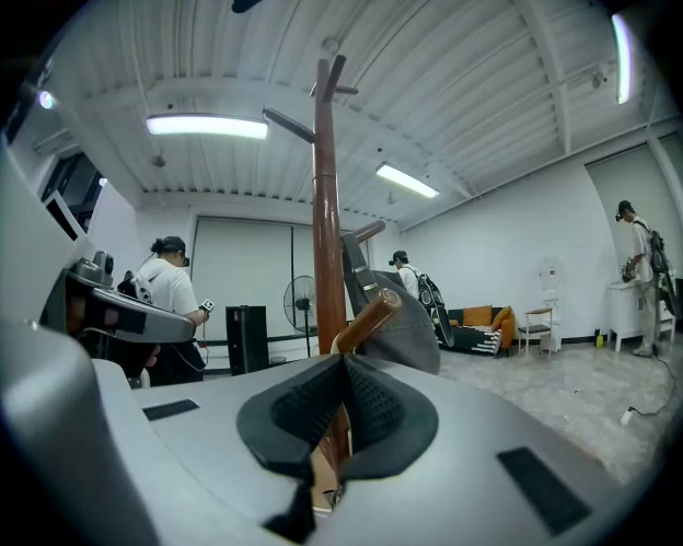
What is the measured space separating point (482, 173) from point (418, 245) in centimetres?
260.2

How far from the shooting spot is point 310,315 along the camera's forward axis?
2908 millimetres

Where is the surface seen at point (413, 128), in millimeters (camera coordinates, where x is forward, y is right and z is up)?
(1839, 1022, 2069)

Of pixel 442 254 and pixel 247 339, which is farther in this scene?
pixel 442 254

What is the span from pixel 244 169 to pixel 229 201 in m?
0.99

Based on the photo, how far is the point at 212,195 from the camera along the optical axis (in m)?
2.90

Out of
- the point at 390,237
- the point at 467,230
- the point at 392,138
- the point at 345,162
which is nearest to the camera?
the point at 392,138

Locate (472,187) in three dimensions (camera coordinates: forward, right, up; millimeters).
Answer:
(3012, 3002, 1966)

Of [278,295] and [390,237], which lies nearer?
[278,295]

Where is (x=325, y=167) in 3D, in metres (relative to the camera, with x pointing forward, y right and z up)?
(0.238, -0.025, 0.166)

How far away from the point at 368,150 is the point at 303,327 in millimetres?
3258

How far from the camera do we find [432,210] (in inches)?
160.81

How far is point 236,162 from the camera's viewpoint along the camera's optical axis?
2264 mm

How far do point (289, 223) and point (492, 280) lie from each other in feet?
15.94

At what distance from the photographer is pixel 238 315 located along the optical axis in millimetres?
2304

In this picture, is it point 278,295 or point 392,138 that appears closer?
point 392,138

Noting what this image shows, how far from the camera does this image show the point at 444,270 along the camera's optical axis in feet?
13.03

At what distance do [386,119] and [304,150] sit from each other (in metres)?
1.30

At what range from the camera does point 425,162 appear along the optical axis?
7.496ft

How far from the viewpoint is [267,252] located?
3672 millimetres

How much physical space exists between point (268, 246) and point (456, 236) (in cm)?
459.3

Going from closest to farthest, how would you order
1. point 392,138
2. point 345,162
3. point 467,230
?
point 392,138
point 345,162
point 467,230

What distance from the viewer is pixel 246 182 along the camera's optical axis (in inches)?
110.63
